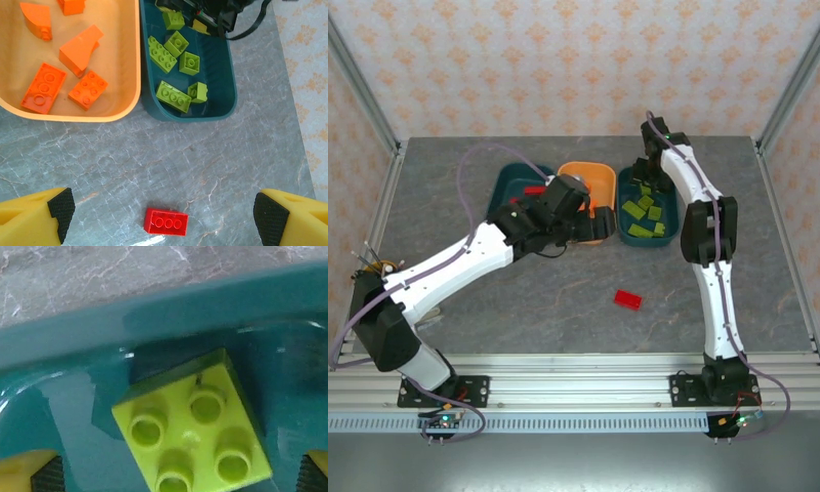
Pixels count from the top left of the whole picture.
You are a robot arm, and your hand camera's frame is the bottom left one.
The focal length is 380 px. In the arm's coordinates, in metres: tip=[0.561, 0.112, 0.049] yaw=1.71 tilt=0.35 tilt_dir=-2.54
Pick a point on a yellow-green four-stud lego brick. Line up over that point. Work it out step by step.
Yellow-green four-stud lego brick: at (190, 429)
Where the gripper would land: (182, 462)
Error right in the picture ≈ 0.001 m
Error up in the picture ≈ 0.008 m
Picture right, in the arm's axes = (cos(yaw), sin(yaw)) = (cos(1.71), sin(1.71)) = (-0.139, 0.990)
Picture up, in the arm's axes = (-sin(yaw), cos(yaw)) = (-0.990, -0.139)
Move = error right × picture right + error up × picture up = 0.001 × (-0.139, 0.990) + 0.008 × (-0.990, -0.139) = (-0.008, 0.000) m
Target = tip + move = (0.561, 0.112) + (-0.008, 0.000) = (0.553, 0.112) m
Length of the move = √((-0.008)² + 0.000²) = 0.008 m
Lined up to begin with (within 0.02 m)? 0.008 < 0.02, so yes
